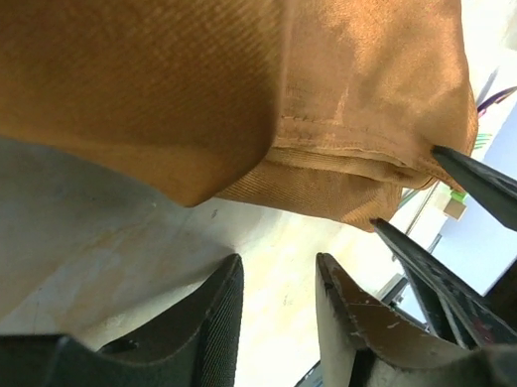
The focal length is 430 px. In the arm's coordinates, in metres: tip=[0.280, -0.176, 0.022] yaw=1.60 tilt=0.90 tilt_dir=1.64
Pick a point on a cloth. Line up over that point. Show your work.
Cloth: pixel (257, 86)
Going straight down, the gripper lands at: (250, 246)
Offset right in the image ≈ -0.022 m
Offset up in the image ≈ 0.087 m
Image right, in the arm's axes = (cos(yaw), sin(yaw)) = (cos(1.60), sin(1.60)) = (-0.029, 1.000)
Image up, in the arm's axes = (-sin(yaw), cos(yaw)) = (-1.000, -0.029)
Move = offset right × image right + offset up × image up = -0.022 × (-0.029, 1.000) + 0.087 × (-1.000, -0.029) = (-0.086, -0.025) m
Goal = tip + move = (0.280, -0.176) + (-0.086, -0.025) = (0.194, -0.201) m
Length of the move = √((-0.086)² + (-0.025)²) = 0.090 m
Lined up already (within 0.02 m)? 0.090 ≥ 0.02, so no
